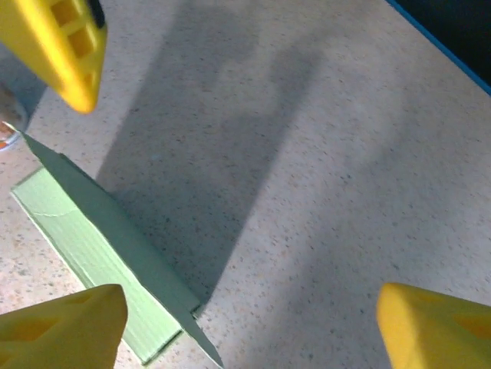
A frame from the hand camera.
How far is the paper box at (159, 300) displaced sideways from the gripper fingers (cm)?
Left: 4.8 cm.
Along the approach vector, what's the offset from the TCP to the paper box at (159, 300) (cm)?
Around 4.8 cm.
